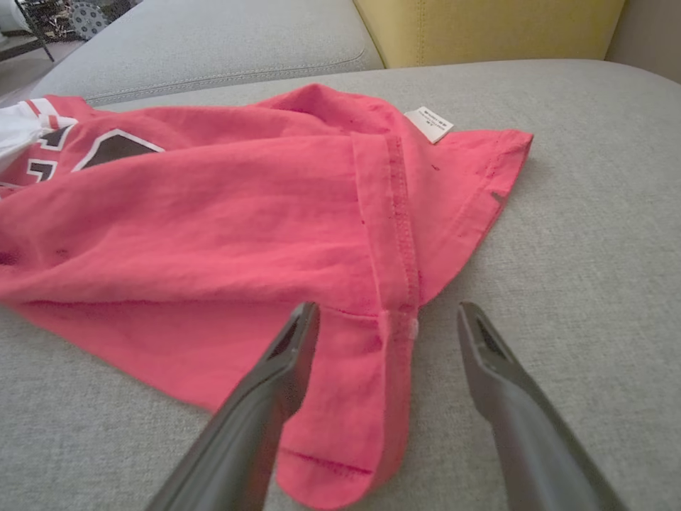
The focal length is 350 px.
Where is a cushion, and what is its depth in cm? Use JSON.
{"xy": [179, 47], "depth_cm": 50.4}
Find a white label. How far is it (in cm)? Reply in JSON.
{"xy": [435, 126], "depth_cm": 23.0}
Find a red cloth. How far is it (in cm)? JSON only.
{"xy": [293, 201], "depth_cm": 13.4}
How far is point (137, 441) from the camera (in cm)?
12.4
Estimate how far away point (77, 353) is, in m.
0.143
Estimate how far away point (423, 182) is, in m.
0.174
